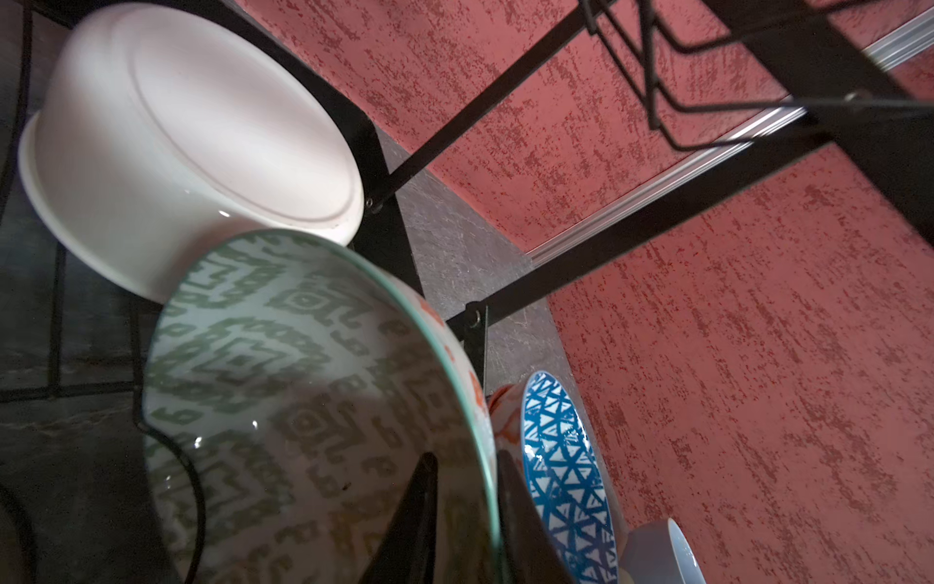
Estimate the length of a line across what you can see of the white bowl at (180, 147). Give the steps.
Real span: about 10.6 cm
Edges: (133, 292), (255, 48)
Span in the image = sqrt((255 - 133)^2 + (292 - 48)^2) = 273 px
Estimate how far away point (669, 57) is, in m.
0.435
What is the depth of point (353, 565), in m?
0.104
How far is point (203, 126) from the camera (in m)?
0.107
